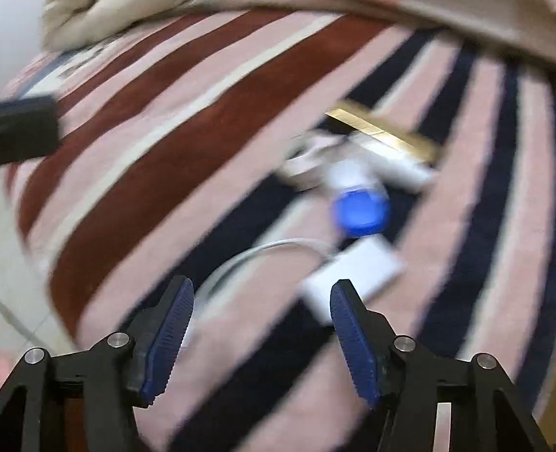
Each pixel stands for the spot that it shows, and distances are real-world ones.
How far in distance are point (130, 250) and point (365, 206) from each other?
154mm

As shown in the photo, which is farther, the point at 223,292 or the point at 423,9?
the point at 423,9

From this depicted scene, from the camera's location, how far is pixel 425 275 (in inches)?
6.10

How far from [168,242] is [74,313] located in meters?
0.09

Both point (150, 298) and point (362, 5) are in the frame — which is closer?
point (150, 298)

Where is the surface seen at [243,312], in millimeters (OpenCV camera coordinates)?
(-18, 47, 158)

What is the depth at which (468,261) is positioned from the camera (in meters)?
0.15

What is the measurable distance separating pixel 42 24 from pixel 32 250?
0.56 metres

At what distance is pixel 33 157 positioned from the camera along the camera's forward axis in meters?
0.07

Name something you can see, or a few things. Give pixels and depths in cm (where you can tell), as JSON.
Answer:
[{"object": "charger", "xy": [353, 275]}, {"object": "blue case", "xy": [360, 210], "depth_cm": 17.2}]

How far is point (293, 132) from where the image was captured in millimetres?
225

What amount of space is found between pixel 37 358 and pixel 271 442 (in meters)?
0.11

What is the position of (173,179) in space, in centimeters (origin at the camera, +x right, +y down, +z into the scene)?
(-7.8, -3.5, 21.2)

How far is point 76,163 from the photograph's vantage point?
0.25 metres

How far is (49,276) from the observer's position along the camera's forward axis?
19.5 centimetres

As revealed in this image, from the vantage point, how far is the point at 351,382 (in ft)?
0.43

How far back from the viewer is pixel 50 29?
40.1 centimetres

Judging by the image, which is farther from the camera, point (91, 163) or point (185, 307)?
point (91, 163)
